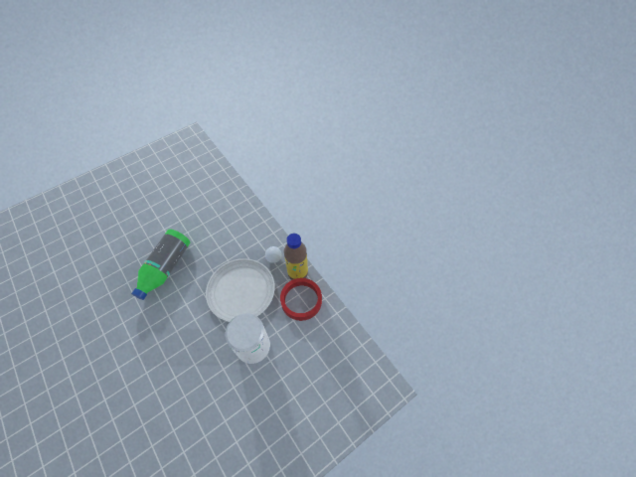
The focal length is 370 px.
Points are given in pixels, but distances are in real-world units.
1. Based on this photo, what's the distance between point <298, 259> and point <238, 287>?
18.2 cm
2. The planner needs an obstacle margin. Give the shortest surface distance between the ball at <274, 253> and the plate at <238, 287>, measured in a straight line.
1.4 cm
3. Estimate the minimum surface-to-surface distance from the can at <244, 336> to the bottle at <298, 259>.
13.7 cm
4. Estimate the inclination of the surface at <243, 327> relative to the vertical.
90°
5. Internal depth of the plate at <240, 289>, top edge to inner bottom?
1.0 cm
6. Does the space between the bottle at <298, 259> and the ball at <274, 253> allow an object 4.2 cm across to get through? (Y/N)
N
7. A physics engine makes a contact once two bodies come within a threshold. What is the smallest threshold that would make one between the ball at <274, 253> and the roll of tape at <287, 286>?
6.3 cm
